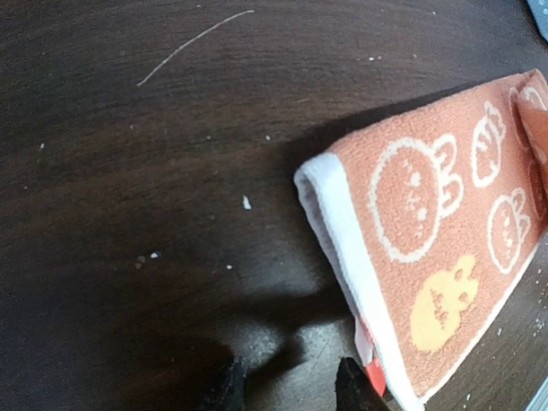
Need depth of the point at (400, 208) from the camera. 110mm.
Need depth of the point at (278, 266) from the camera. 102mm.
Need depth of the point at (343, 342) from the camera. 110mm.
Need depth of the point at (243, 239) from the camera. 98mm.
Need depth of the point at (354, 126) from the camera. 117mm.
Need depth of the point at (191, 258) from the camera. 92mm.
